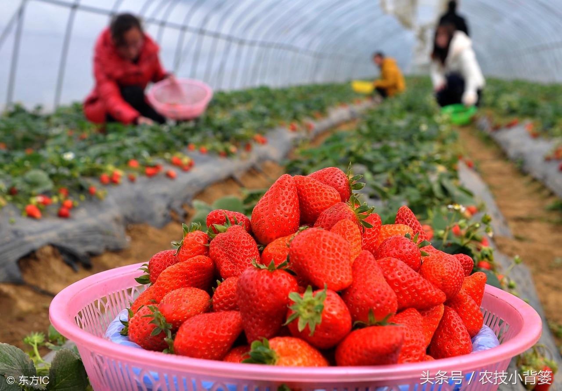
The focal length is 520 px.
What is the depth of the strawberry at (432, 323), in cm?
40.7
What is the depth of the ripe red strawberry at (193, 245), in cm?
45.2
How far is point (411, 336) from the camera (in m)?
0.37
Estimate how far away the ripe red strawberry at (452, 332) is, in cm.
41.0
